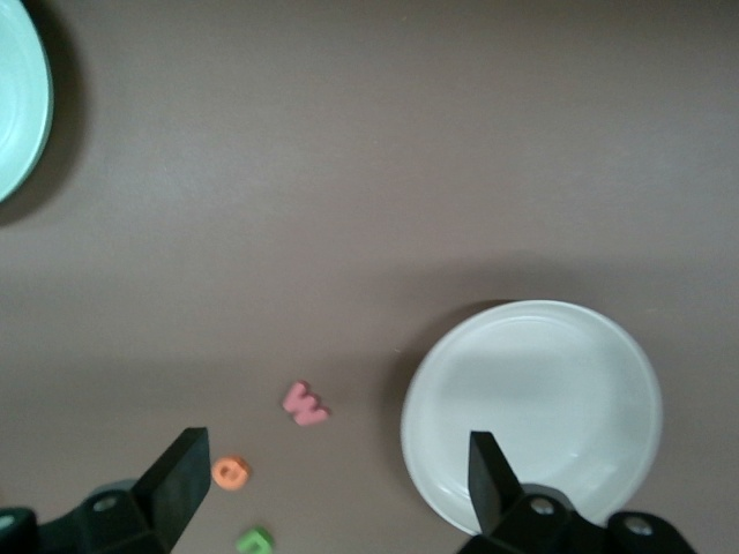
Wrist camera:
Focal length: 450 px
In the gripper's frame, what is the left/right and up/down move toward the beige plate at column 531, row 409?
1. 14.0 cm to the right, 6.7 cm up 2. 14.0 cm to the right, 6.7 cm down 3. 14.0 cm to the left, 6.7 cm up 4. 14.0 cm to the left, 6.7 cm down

2

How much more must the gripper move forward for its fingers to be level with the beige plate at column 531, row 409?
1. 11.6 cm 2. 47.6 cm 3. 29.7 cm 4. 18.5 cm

4

